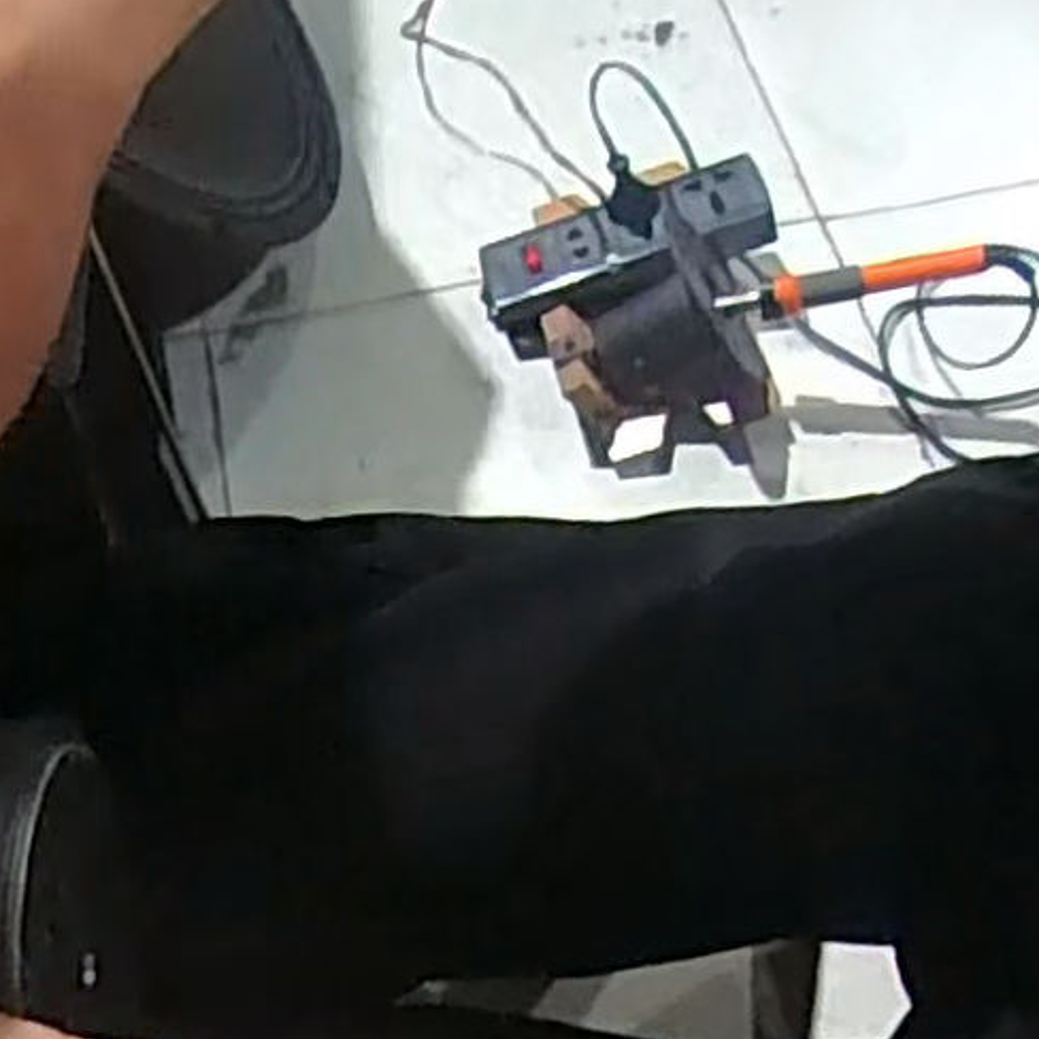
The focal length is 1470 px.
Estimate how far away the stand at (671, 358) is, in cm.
83.2
